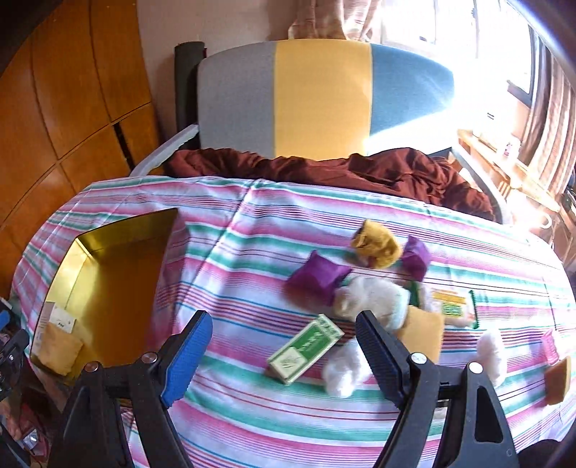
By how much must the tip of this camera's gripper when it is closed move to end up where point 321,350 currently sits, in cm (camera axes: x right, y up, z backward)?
(3.4, -5.5, -5.9)

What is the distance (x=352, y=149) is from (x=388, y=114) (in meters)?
0.222

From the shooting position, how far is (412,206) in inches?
14.29

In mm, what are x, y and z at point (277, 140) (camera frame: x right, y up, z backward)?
(-24, 466, -844)

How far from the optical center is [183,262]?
29.8 cm

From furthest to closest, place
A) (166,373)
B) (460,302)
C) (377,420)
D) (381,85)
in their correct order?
(381,85), (460,302), (377,420), (166,373)

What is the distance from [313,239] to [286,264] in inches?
2.32

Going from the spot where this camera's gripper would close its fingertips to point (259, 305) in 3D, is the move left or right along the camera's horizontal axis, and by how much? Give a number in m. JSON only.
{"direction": "left", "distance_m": 0.029}

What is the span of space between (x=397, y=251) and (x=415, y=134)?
2.467 feet

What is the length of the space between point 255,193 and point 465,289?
15.66 inches

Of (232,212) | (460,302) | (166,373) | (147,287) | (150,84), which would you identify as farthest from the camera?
(150,84)

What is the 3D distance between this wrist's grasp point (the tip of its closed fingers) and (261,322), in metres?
0.121

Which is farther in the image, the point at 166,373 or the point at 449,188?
the point at 449,188

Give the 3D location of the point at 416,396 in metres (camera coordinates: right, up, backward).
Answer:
(0.043, -0.047, -0.050)

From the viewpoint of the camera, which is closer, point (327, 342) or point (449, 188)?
point (327, 342)

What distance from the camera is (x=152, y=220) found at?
31.4cm

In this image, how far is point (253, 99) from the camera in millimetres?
749

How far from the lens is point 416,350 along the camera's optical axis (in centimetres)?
17.3

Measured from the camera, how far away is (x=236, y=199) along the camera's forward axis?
394 millimetres

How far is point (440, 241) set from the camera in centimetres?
30.6

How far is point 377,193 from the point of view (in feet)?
1.312

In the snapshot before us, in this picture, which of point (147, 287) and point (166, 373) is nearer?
point (166, 373)

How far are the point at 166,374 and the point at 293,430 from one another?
0.542ft

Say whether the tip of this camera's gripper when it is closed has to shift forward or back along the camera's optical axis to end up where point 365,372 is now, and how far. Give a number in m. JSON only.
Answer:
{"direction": "forward", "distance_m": 0.041}

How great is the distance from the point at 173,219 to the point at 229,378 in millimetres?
247

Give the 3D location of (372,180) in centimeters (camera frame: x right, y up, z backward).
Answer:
(20.8, 16.4, -46.7)

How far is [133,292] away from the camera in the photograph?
273 millimetres
